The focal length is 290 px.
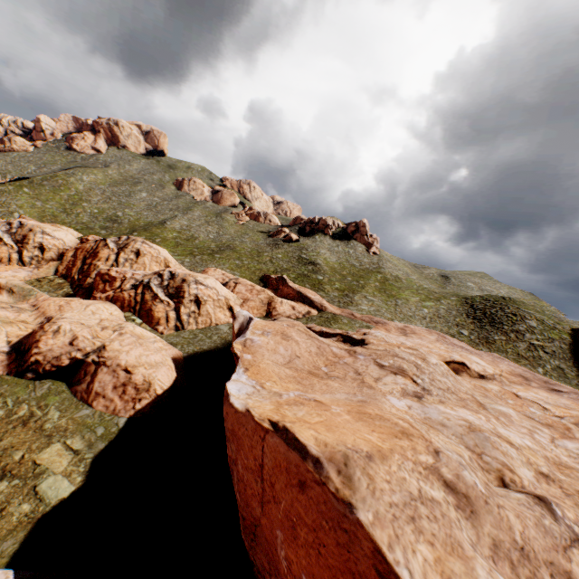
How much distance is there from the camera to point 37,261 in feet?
153

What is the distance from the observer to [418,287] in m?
62.9

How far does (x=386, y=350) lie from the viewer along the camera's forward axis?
2470 cm

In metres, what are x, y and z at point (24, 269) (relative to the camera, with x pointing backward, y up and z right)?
(-42.41, 2.98, -38.76)

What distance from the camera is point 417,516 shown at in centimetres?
909

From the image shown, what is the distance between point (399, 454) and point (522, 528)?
4.90 m

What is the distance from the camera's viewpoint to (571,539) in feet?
36.3

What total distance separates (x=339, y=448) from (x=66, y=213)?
280 ft

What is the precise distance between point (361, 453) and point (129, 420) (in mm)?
19236

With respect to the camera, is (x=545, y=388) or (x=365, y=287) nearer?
(x=545, y=388)

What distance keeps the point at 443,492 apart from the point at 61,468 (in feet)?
70.6

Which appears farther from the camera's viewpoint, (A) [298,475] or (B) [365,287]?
(B) [365,287]

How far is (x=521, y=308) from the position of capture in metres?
49.7

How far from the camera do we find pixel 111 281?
3828cm

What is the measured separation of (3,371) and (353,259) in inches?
2569

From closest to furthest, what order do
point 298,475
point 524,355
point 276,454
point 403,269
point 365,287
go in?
point 298,475
point 276,454
point 524,355
point 365,287
point 403,269

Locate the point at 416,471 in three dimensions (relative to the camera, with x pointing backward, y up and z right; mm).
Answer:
(-11039, -6951, 4847)

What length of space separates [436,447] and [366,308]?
36026 millimetres

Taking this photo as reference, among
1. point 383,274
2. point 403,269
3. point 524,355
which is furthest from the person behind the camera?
point 403,269

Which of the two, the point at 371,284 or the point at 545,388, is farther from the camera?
the point at 371,284

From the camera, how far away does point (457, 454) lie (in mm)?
13156

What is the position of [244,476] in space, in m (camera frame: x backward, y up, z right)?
(-12.81, -8.27, -1.98)

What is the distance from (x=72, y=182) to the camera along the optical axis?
79.9 metres
